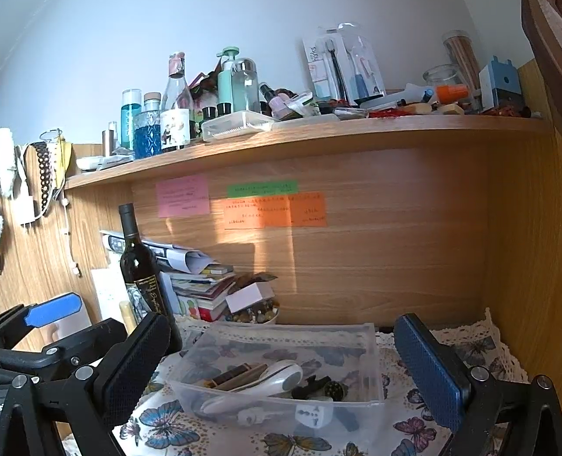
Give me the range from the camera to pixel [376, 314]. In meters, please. 0.487
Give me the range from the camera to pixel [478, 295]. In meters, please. 0.408
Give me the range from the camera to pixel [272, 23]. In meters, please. 0.444
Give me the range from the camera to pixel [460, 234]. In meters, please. 0.408
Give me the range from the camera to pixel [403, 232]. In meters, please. 0.445
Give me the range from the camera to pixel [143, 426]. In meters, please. 0.254
